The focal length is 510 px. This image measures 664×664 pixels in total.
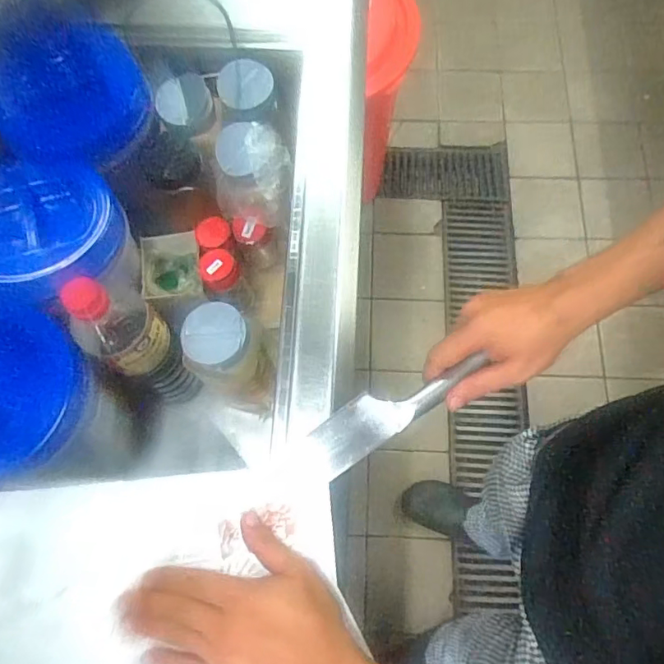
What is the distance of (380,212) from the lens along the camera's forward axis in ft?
5.020

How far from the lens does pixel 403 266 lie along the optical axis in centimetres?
150.4

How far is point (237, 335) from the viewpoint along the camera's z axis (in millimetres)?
498

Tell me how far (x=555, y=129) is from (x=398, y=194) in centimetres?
53.0

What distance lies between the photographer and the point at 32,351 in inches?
19.85

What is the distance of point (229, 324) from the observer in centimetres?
50.2

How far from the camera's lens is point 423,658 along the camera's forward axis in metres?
1.126

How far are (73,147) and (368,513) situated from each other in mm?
1027

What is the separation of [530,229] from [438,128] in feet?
1.500

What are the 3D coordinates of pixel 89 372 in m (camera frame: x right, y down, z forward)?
(-0.245, 0.041, 0.518)

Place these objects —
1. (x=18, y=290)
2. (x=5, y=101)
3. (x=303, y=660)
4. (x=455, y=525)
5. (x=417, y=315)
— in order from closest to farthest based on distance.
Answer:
(x=303, y=660) < (x=18, y=290) < (x=5, y=101) < (x=455, y=525) < (x=417, y=315)

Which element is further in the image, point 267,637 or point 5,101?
point 5,101

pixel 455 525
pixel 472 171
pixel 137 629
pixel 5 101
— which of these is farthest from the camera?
pixel 472 171

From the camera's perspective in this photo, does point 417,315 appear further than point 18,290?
Yes

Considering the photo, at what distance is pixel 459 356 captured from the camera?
1.418 feet

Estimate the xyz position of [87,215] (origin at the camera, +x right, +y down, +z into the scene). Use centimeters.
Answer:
(-26.7, -12.7, 55.9)

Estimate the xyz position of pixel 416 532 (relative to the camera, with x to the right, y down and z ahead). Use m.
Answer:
(0.208, 0.496, 1.260)

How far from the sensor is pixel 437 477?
50.22 inches

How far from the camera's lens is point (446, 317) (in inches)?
57.01

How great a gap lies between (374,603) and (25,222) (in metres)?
1.084

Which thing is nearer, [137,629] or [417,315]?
[137,629]

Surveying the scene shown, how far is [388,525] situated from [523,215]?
97.3 cm

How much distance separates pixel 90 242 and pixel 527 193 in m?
1.351
